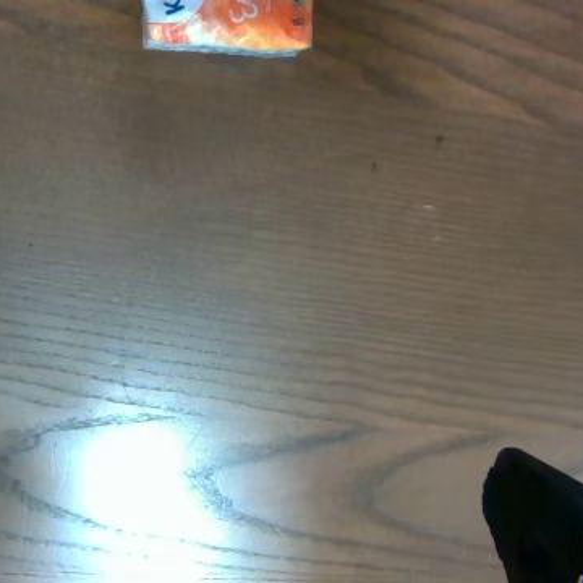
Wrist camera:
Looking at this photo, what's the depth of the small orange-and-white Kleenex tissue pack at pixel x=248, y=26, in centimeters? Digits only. 22.4
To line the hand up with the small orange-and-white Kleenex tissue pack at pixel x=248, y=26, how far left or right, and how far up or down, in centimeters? right 0.7; up 7.6
